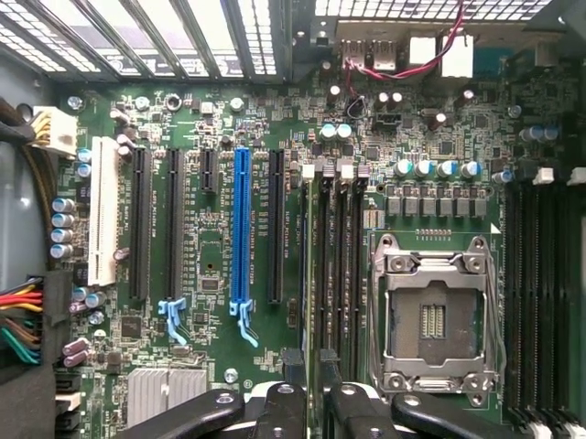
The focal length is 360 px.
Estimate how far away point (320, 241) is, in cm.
22.0
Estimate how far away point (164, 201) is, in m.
0.22
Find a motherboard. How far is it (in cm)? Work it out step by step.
Pixel: (324, 215)
Edge pixels: (60, 262), (510, 243)
Apparent span = sqrt((510 - 60)**2 + (262 - 243)**2) = 450 px
Physical span ~ 27.7 cm
Distance = focal length * physical span / apparent span = 360 * 27.7 / 450 = 22.2 cm
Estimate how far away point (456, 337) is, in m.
0.22
